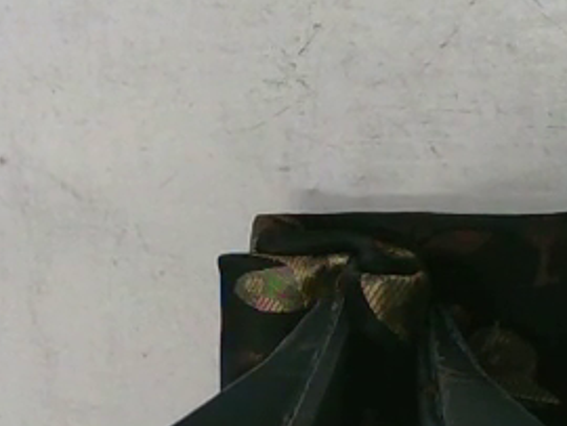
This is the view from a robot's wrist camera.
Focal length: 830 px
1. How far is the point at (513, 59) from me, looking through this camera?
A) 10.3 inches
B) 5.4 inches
B) 5.4 inches
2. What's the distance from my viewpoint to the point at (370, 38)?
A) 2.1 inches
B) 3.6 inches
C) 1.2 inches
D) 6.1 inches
D) 6.1 inches
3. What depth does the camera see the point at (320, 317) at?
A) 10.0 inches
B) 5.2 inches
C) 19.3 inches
B) 5.2 inches
